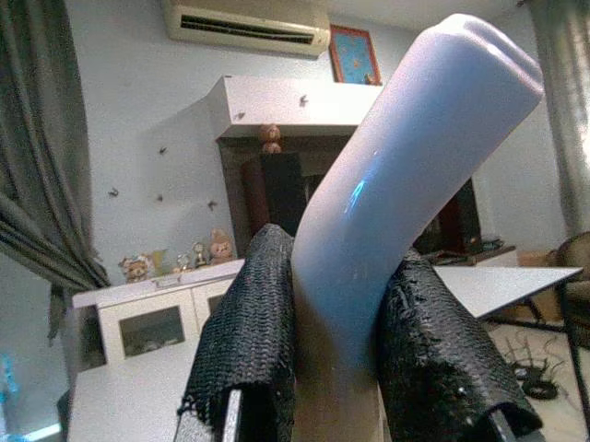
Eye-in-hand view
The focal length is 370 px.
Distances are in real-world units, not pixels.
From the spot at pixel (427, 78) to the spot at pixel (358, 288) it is 41mm.
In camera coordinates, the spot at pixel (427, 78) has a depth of 67mm.
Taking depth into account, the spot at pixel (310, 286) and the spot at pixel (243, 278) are 13mm apart.
